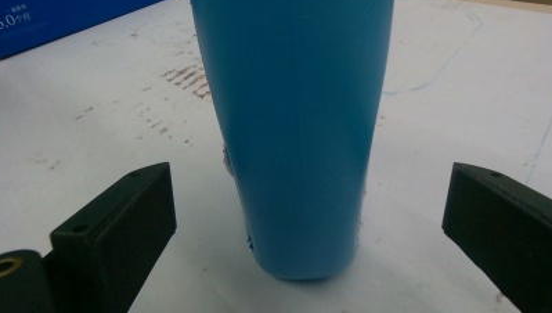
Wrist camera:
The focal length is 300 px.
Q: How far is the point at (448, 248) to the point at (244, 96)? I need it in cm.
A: The distance is about 11.3 centimeters.
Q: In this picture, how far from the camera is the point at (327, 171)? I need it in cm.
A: Close to 7.8 centimeters.
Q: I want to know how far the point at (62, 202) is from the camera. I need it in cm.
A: The camera is 16.8 centimeters from the point at (62, 202).
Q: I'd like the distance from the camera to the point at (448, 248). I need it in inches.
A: Estimated at 4.9 inches.
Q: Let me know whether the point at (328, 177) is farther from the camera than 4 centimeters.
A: yes
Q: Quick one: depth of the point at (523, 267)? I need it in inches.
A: Approximately 2.6 inches.
